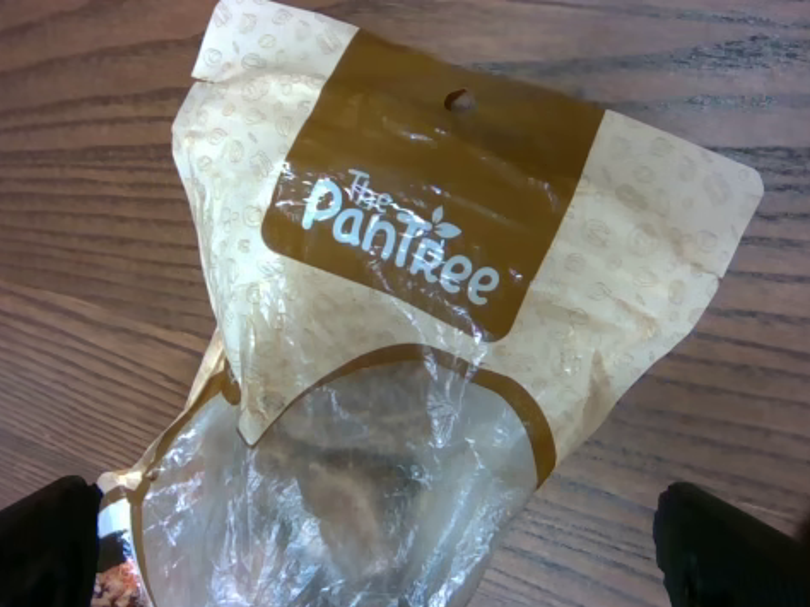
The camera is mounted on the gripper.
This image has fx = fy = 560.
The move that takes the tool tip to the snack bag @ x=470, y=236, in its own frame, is 1.9 cm right, 2.9 cm up and 6.1 cm forward.
